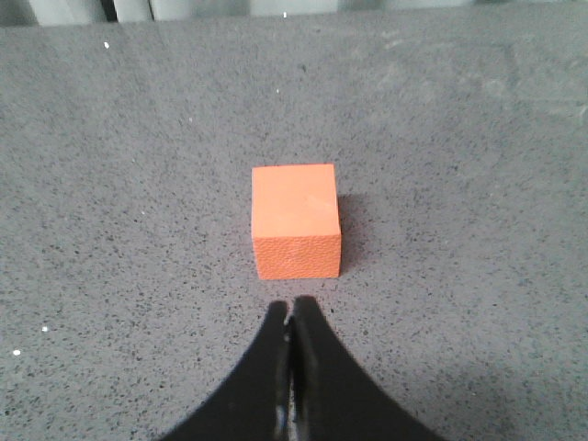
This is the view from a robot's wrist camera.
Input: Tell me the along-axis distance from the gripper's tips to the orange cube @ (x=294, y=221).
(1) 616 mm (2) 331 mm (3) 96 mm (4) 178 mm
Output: 4
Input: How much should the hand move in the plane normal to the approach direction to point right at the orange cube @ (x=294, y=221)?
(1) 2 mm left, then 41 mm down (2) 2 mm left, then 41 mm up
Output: 1
